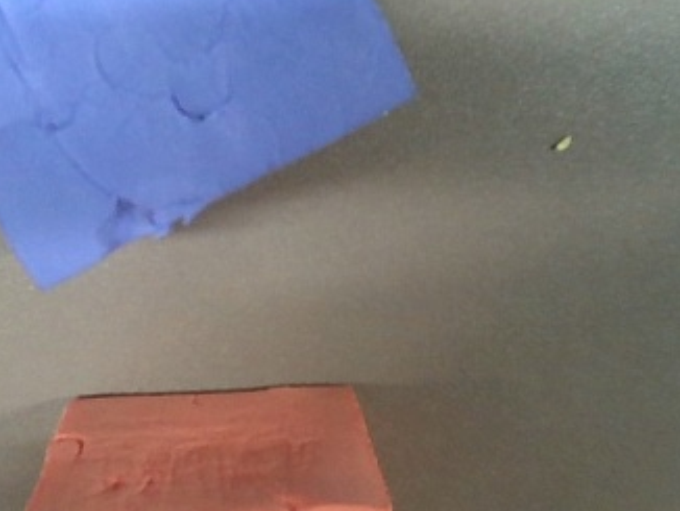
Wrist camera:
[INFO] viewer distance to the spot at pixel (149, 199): 11.2 centimetres
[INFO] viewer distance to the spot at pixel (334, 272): 17.7 centimetres
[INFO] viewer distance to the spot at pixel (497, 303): 18.3 centimetres
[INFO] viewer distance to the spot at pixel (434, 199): 17.7 centimetres
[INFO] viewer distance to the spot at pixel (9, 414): 17.4 centimetres
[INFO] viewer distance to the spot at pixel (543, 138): 17.8 centimetres
